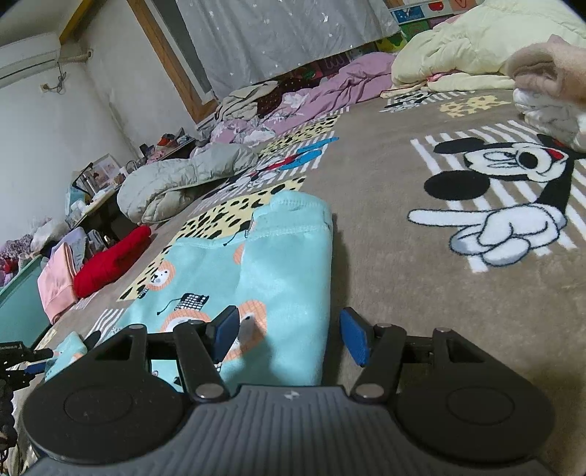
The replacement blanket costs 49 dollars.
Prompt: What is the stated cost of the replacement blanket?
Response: 49 dollars.

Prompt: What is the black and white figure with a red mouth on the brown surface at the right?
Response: It is a cartoon character's face printed on the brown fabric, with a white gloved hand below it.

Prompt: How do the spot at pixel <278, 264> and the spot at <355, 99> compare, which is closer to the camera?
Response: The spot at pixel <278, 264>, it seems.

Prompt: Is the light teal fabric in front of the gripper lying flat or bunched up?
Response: The teal fabric is bunched up, with part of it raised into a peak.

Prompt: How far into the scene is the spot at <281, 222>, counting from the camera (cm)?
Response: 22.4 cm from the camera.

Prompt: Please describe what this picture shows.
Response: The picture shows a cluttered room seen from behind a black gripper, with a teal patterned cloth bunched up on a brown cartoon-print cover and piles of bedding and clothing around it.

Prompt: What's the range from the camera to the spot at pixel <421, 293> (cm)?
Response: The camera is 14.8 cm from the spot at pixel <421, 293>.

